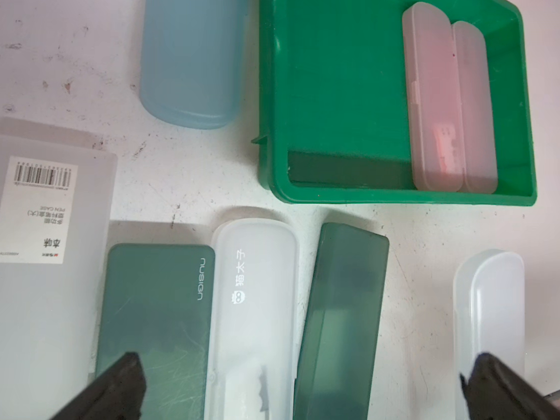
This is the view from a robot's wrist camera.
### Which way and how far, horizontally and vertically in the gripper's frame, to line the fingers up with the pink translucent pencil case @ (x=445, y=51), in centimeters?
17.5 right, then 3.4 up

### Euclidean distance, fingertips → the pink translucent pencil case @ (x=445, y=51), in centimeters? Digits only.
41.7

